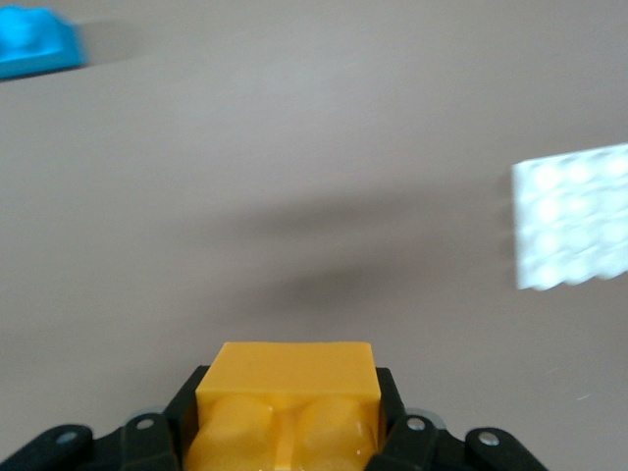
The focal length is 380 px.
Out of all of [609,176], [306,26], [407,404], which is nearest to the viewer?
[306,26]

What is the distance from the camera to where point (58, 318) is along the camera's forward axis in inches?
15.12

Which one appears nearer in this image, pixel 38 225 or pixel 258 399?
pixel 258 399

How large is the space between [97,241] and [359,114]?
27.3cm

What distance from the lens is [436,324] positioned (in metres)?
0.397

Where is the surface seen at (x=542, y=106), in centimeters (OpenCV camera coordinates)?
(20.1, -11.9, 33.6)

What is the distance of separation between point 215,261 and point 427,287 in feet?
0.698

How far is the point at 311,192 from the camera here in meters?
0.353

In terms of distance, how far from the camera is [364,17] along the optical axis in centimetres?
31.2

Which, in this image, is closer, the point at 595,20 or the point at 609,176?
the point at 595,20

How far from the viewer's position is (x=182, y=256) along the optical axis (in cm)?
36.8

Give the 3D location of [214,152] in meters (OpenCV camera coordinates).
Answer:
(-0.092, -0.078, 0.341)

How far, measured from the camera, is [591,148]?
1.139ft

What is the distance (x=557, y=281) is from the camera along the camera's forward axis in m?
0.382

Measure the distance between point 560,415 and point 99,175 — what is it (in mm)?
554

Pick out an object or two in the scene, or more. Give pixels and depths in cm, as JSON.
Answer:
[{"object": "yellow block", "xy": [287, 400], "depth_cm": 12.1}]

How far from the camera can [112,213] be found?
35.4cm

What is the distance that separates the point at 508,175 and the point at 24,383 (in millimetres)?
540
